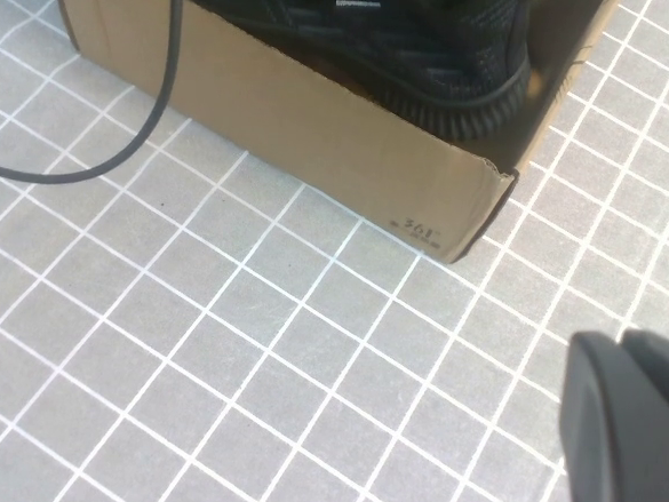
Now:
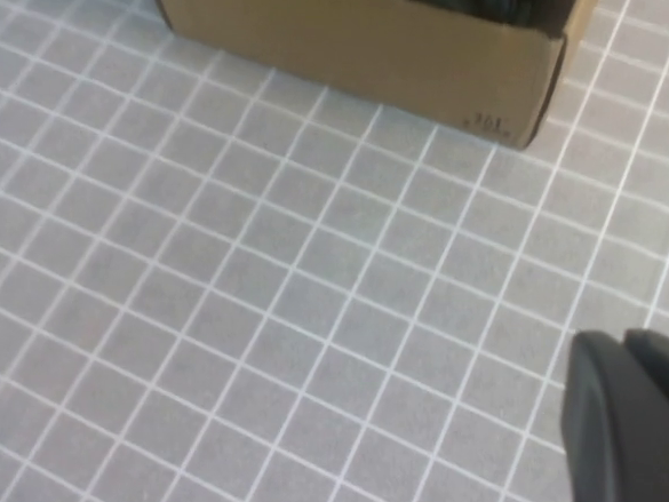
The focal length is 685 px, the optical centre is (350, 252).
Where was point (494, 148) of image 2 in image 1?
[419, 256]
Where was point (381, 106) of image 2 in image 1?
[303, 186]
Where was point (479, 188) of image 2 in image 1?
[396, 298]
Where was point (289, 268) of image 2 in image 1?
[163, 359]
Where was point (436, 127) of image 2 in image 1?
[360, 221]
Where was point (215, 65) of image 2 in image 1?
[121, 101]
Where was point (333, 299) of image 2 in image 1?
[208, 405]
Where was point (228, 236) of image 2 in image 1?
[95, 307]
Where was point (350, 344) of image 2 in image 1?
[218, 466]
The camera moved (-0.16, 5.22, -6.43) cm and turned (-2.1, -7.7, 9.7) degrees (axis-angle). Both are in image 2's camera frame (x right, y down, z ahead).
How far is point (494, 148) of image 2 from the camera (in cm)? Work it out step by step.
Match in image 1: (419, 256)
Lens distortion: small
With the camera's turn undone = (419, 256) rotated by (2.1, 7.7, -9.7) degrees = (511, 211)
Disparity in y = 211 - 148 = 63 px
Pixels from centre = 211 - 252 = -41 px
Depth = (focal length * move down - pixels from centre * move ahead) / disparity = (685 * 5.22 - (-41) * (-6.43)) / 63 = (3575.7 - 263.63) / 63 = 3312.07 / 63 = 52.6 cm
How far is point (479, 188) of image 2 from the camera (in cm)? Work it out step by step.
Match in image 1: (396, 298)
Lens distortion: small
With the camera's turn undone = (396, 298) rotated by (2.1, 7.7, -9.7) degrees = (494, 257)
Disparity in y = 257 - 188 = 69 px
Pixels from centre = 257 - 252 = 5 px
Depth = (focal length * move down - pixels from centre * move ahead) / disparity = (685 * 5.22 - 5 * (-6.43)) / 69 = (3575.7 - (-32.15)) / 69 = 3607.85 / 69 = 52.3 cm
